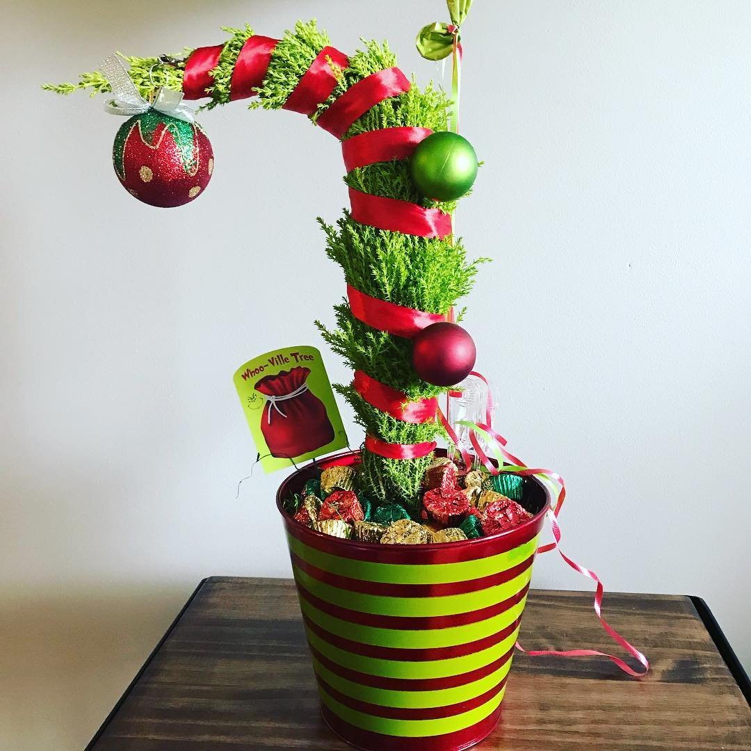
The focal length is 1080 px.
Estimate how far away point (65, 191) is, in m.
0.919
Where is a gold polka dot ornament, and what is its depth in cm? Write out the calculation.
Location: (157, 142)
Endpoints: (112, 56), (187, 202)
Size in pixels = sqrt((187 - 112)**2 + (202 - 56)**2) = 164 px
Physical size ~ 9.5 cm
Depth = focal length * physical size / size in pixels = 1080 * 9.5 / 164 = 62.6 cm
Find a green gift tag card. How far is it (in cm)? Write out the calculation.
Location: (290, 407)
Endpoints: (272, 351), (308, 458)
Size in pixels = sqrt((308 - 272)**2 + (458 - 351)**2) = 113 px
Physical size ~ 7.7 cm
Depth = focal length * physical size / size in pixels = 1080 * 7.7 / 113 = 73.6 cm
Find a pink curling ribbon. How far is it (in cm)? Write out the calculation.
Location: (555, 533)
Endpoints: (470, 373), (635, 677)
Size in pixels = sqrt((635 - 470)**2 + (677 - 373)**2) = 346 px
Physical size ~ 24.0 cm
Depth = focal length * physical size / size in pixels = 1080 * 24.0 / 346 = 74.9 cm
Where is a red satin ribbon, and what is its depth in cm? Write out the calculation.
Location: (399, 215)
Endpoints: (350, 204), (450, 228)
Size in pixels = sqrt((450 - 350)**2 + (228 - 204)**2) = 103 px
Physical size ~ 6.4 cm
Depth = focal length * physical size / size in pixels = 1080 * 6.4 / 103 = 67.1 cm
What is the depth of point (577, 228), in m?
0.903
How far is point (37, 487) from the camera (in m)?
0.985
